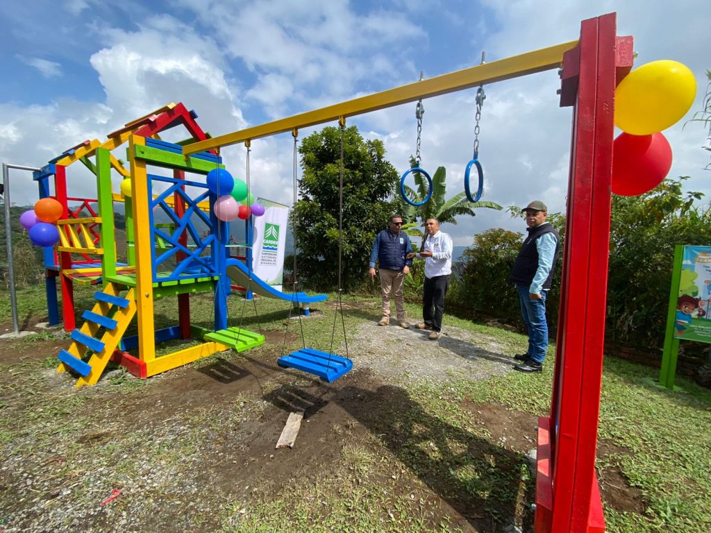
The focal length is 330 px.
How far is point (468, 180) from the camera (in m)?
2.15
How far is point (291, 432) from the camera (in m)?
2.51
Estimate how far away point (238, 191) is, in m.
5.28
